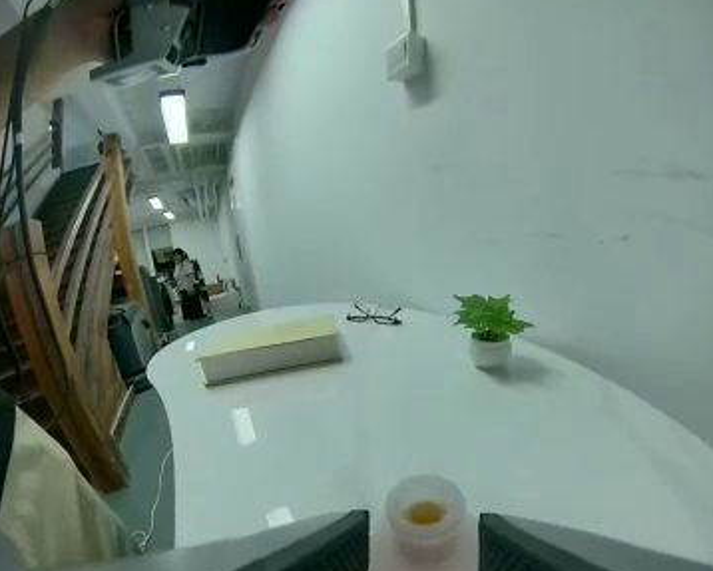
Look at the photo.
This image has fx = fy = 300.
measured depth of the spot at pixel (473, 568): 12 cm
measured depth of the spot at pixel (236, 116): 337 cm
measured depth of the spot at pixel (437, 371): 40 cm
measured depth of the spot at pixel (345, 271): 115 cm
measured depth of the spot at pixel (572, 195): 37 cm
